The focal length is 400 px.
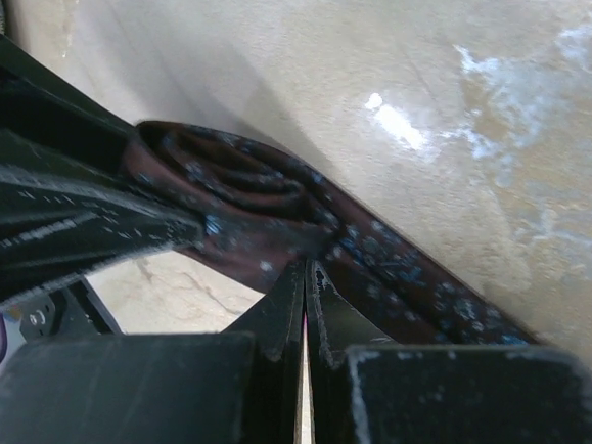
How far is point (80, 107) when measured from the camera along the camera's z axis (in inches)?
5.12

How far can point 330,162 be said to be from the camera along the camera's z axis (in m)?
0.153

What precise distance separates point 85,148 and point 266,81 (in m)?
0.071

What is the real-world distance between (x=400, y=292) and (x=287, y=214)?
50 millimetres

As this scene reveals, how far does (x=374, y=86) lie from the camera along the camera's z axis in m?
0.135

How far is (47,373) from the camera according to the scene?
3.3 cm

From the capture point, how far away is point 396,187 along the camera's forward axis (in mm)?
140

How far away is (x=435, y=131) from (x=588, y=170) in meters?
0.044

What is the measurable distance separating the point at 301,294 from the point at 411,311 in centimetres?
5.3

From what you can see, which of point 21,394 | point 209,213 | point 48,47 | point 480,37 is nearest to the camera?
point 21,394

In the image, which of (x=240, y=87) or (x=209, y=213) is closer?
(x=209, y=213)

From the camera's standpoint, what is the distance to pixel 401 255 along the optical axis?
0.141 m

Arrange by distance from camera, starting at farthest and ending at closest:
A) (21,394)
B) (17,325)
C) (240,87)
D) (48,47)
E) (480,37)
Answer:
1. (17,325)
2. (48,47)
3. (240,87)
4. (480,37)
5. (21,394)

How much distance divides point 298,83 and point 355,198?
0.161 ft

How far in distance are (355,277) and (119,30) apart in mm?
173

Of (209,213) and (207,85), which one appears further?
(207,85)

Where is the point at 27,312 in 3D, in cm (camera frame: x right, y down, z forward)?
(-23.7, 8.0, 35.9)

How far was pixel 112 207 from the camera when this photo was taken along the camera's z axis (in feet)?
0.412

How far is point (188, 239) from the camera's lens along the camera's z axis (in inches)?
5.70

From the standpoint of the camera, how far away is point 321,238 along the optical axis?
0.148 meters

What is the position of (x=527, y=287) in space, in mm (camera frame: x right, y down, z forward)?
(72, 21, 123)

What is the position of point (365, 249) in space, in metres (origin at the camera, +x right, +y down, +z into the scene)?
(0.026, 0.010, 0.148)

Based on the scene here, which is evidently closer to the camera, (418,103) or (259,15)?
(418,103)
